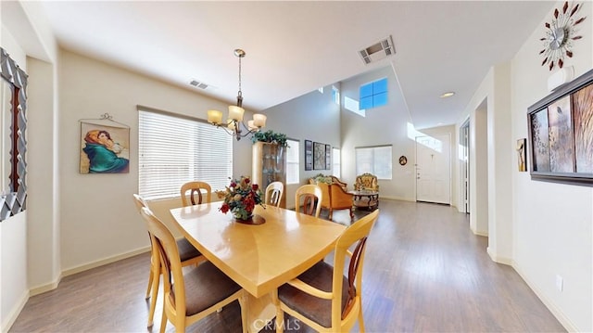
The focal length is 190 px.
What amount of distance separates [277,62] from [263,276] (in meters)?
2.34

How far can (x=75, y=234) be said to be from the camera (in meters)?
2.20

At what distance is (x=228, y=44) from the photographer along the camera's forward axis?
2.00 meters

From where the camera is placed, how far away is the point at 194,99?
10.7 ft

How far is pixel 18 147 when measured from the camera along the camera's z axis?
1.62 m

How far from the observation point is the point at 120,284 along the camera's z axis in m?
1.98

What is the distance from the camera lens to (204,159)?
3.45m

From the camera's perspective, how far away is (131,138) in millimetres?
2596

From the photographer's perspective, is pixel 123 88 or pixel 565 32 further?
pixel 123 88

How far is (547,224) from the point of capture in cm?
165

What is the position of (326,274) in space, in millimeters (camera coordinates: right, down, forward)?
(210, 748, 1310)

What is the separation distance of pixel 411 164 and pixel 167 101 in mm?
6981

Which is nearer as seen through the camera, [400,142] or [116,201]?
[116,201]

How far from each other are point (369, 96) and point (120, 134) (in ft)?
24.1

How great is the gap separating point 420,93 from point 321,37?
2315 mm

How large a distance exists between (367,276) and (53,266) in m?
3.26

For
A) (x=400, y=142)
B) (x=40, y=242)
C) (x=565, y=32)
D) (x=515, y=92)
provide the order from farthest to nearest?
(x=400, y=142), (x=515, y=92), (x=40, y=242), (x=565, y=32)

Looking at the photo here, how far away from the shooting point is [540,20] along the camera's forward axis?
1.65 metres

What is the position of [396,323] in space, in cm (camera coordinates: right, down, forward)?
(78, 123, 148)

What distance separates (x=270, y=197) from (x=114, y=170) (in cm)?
206

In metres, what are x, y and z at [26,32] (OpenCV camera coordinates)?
(-2.16, -1.08, 1.51)

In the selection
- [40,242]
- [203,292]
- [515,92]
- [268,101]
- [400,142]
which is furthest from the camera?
[400,142]

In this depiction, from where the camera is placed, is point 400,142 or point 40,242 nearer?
point 40,242
